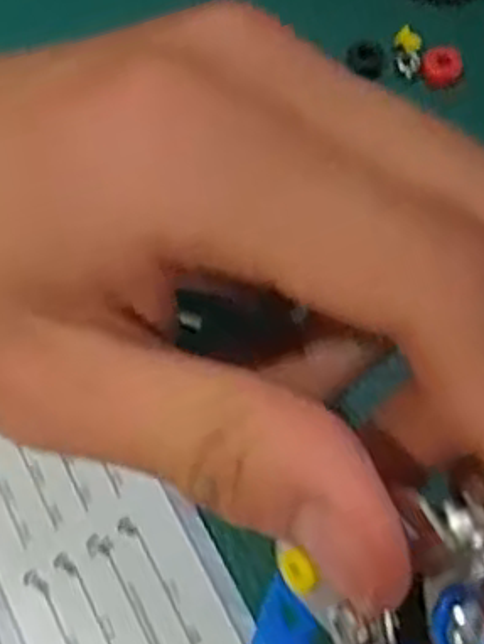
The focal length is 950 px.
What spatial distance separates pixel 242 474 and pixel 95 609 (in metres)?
0.10

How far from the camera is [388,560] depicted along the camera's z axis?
121 mm

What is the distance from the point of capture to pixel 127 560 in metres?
0.22

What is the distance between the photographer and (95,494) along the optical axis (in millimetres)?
220

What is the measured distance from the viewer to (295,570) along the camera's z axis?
0.14 meters

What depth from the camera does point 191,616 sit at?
0.21m

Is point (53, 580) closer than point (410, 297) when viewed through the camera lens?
No

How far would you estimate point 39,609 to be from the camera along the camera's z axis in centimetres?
21.4

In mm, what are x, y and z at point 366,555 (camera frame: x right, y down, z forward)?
(15, 29, 121)

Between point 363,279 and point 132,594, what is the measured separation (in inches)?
4.73

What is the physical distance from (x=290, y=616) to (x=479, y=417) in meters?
0.05

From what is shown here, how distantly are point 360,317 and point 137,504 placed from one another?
0.11 meters

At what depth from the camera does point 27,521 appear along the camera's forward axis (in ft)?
0.72

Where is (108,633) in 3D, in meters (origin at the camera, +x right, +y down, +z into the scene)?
(-0.029, 0.067, 0.212)

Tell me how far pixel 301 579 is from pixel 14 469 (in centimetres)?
10.2

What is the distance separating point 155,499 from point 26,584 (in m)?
0.03

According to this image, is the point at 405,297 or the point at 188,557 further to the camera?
the point at 188,557

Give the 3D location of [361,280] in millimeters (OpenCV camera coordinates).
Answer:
(15, -5, 122)

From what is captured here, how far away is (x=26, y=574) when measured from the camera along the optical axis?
216 millimetres

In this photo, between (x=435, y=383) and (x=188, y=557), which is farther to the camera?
(x=188, y=557)

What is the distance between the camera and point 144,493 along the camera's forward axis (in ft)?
0.72
